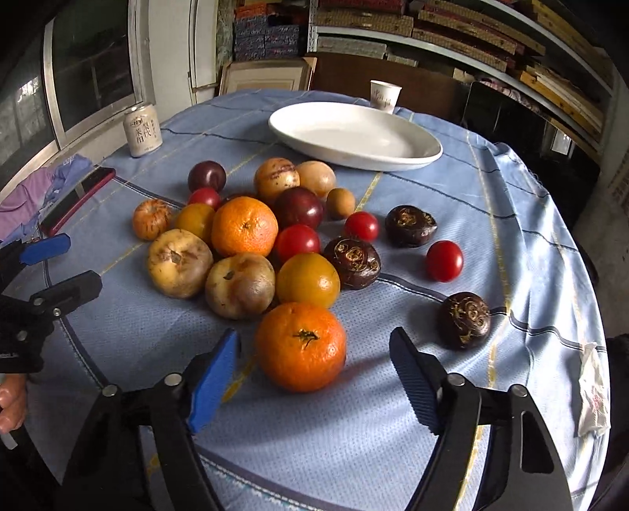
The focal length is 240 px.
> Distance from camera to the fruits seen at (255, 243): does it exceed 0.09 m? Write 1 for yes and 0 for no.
1
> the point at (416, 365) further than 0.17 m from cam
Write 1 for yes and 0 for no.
0
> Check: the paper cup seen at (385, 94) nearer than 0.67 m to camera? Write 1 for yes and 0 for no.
1
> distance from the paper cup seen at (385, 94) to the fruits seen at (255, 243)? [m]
approximately 0.496 m
